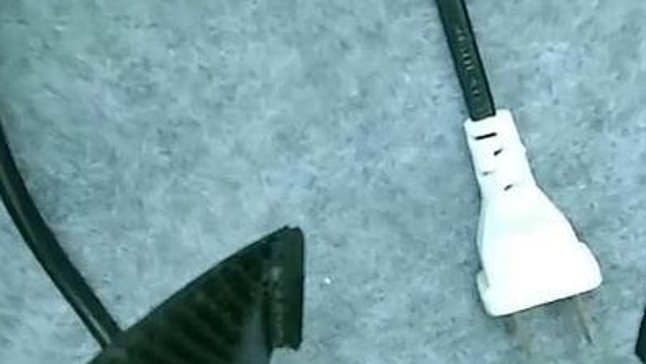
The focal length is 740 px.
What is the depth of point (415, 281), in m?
0.164
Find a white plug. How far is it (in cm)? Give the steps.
Location: (536, 264)
Edge pixels: (485, 120), (546, 302)
Span in pixels = sqrt((546 - 485)^2 + (302 - 120)^2) = 192 px
Actual span ≈ 3.8 cm
Distance = focal length * actual span / span in pixels = 740 * 3.8 / 192 = 14.6 cm
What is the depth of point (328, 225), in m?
0.161
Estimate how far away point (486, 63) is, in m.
0.149
